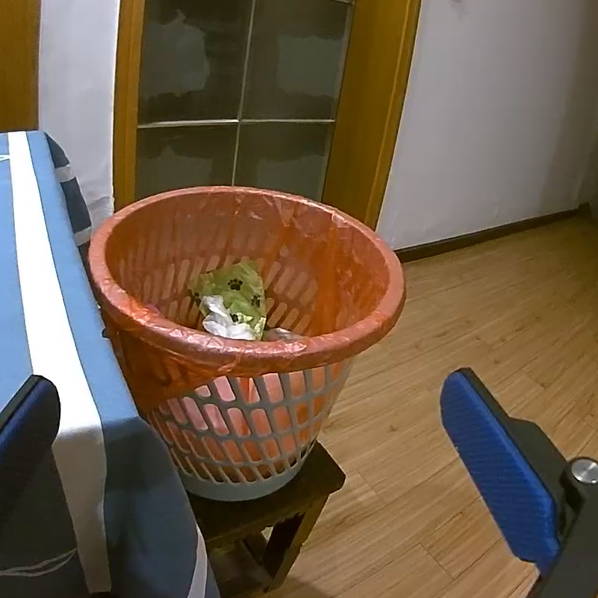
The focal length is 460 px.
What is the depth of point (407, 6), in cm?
138.3
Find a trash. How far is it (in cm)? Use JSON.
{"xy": [231, 296], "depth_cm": 54.5}
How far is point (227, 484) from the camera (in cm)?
42.8
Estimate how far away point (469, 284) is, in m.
1.937
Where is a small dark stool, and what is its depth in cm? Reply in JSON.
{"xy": [231, 525], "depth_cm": 43.5}
